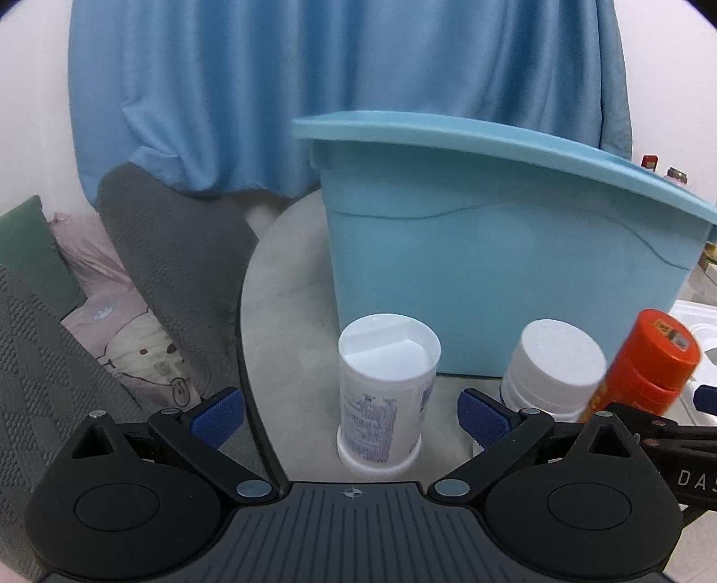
Check whether the distance from the camera to the surface at (x=503, y=166) exceeds 29 centimetres. -> no
the surface at (x=206, y=171) or the upturned white plastic bottle at (x=386, y=395) nearer to camera -> the upturned white plastic bottle at (x=386, y=395)
Tell me the distance from the viewpoint to the surface at (x=600, y=418). (Unit: centimetres) -> roughly 7.9 centimetres
